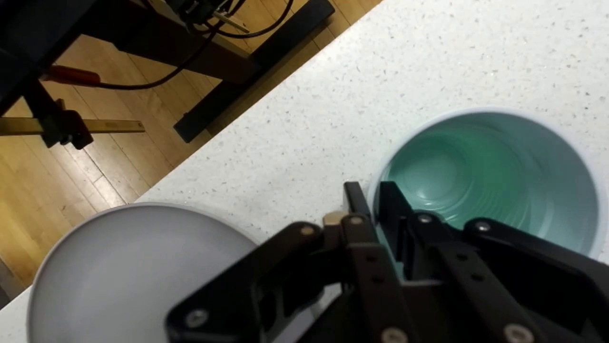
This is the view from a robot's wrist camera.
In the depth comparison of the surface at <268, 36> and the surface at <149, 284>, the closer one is the surface at <149, 284>.
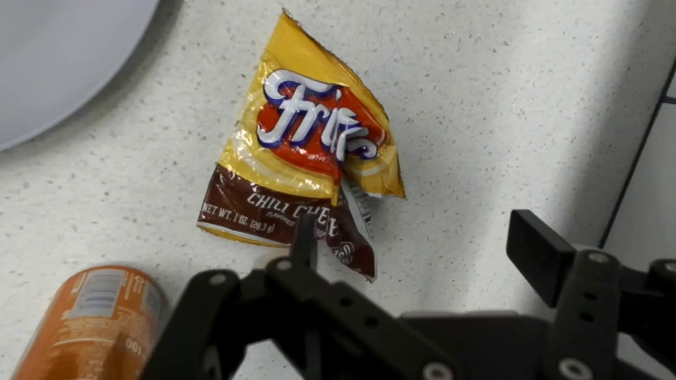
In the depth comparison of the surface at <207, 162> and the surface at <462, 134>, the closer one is the surface at <207, 162>.
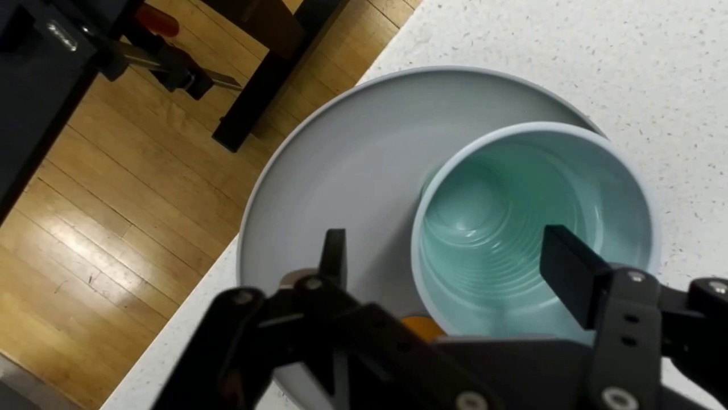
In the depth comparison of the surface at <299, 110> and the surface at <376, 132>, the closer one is the surface at <376, 132>.
